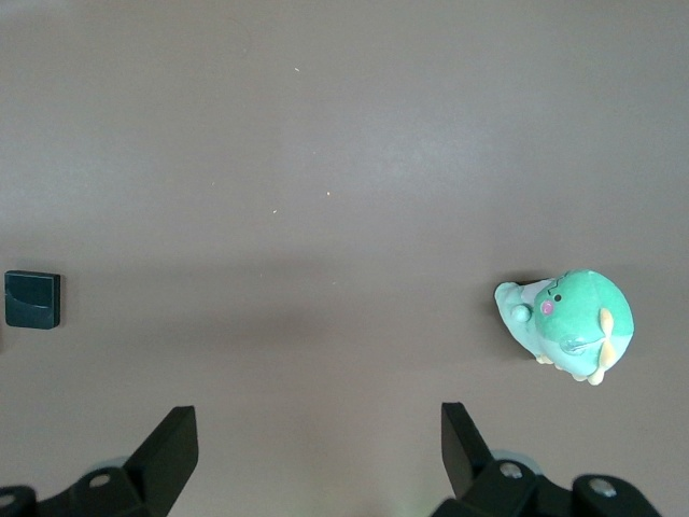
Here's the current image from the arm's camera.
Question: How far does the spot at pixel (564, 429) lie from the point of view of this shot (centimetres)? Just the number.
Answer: 66.4

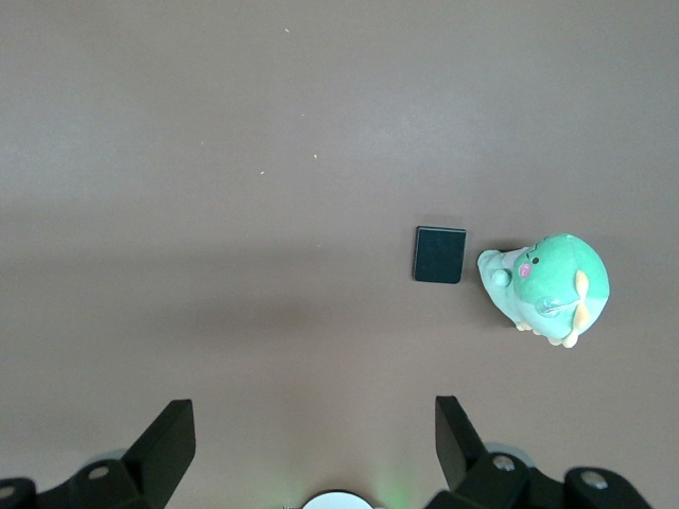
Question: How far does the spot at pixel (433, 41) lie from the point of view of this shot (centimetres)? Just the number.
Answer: 57.3

